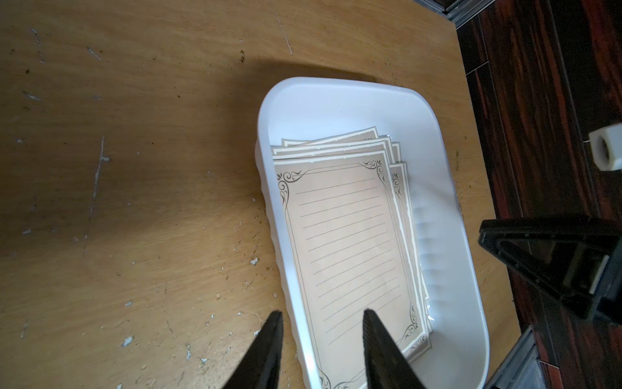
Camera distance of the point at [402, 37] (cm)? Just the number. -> 39.1
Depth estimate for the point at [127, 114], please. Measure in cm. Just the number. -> 17.4
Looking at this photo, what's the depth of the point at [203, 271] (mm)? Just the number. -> 188
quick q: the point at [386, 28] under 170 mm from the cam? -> no
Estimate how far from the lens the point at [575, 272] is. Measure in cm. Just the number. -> 17.0
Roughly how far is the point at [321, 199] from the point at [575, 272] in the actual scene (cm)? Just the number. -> 22.1
